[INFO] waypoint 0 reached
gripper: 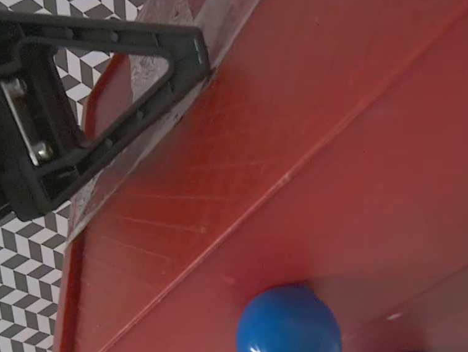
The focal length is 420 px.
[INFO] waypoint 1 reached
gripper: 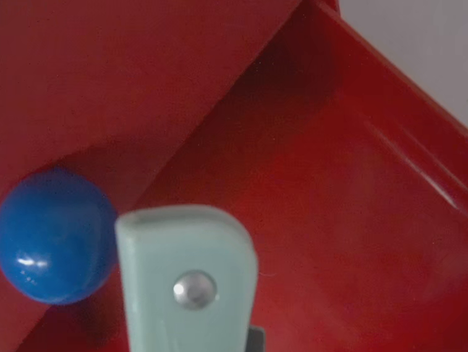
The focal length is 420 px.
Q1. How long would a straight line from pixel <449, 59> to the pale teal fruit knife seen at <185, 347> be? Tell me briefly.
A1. I get 25.3 centimetres.

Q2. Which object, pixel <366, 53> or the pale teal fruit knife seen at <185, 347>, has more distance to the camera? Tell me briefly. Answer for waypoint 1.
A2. Pixel <366, 53> is further.

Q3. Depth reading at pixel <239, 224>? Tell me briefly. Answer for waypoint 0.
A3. Maybe 10.6 centimetres.

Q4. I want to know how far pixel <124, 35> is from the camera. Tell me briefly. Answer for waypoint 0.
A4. 15.5 centimetres, roughly.

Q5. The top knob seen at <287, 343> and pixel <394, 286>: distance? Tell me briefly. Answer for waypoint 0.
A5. About 4.3 centimetres.

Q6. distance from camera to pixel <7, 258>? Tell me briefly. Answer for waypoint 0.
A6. The depth is 58.0 centimetres.

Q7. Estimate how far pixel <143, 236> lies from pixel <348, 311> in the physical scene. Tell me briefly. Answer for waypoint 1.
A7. Roughly 16.1 centimetres in a straight line.

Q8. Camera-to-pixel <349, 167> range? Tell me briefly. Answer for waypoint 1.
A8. 21.2 centimetres from the camera.

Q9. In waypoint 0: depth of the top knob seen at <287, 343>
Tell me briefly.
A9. Somewhere near 11.0 centimetres.

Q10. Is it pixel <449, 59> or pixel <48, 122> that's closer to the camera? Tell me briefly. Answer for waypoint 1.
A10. I'd say pixel <48, 122>.

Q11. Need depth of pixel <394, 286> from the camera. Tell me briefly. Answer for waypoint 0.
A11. Around 13.4 centimetres.

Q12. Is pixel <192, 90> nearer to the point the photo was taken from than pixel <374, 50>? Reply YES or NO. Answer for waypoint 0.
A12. NO

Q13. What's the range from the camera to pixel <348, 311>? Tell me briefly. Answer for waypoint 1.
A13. Depth: 20.2 centimetres.

